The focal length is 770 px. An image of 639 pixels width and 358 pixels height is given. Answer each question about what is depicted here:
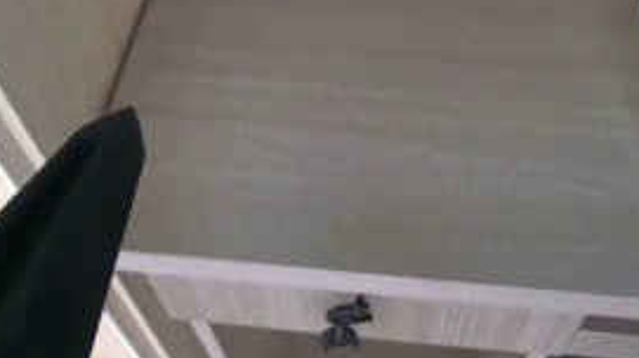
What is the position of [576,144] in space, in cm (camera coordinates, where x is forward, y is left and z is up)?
(48.8, -16.2, 2.1)

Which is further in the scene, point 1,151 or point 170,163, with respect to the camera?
point 170,163

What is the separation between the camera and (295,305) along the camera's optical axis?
1.718 feet

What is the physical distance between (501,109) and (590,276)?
0.410 feet

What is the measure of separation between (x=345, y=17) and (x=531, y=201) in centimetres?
18.7

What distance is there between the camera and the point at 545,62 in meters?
0.53

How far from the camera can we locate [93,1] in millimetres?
482

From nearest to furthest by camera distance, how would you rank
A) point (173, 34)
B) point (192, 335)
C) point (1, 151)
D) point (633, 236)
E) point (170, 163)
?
point (1, 151) < point (633, 236) < point (170, 163) < point (173, 34) < point (192, 335)

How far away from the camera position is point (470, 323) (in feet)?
1.74

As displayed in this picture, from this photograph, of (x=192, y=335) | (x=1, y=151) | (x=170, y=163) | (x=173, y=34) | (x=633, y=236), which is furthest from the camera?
(x=192, y=335)

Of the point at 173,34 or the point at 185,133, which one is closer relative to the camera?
the point at 185,133

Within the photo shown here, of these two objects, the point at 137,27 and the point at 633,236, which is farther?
the point at 137,27

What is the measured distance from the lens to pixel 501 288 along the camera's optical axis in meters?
0.44

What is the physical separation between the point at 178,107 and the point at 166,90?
0.02 m

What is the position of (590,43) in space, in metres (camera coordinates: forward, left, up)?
(0.533, -0.188, 0.093)

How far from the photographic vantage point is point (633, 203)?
0.46 m

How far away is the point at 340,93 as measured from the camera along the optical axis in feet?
1.69

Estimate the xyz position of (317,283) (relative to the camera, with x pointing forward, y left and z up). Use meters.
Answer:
(0.461, 0.001, -0.062)

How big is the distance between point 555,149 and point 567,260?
7.7 cm

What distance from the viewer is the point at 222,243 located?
0.46 m

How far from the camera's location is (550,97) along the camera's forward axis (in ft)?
1.67

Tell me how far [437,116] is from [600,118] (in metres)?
0.11

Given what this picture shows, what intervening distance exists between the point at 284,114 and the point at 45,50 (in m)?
0.15
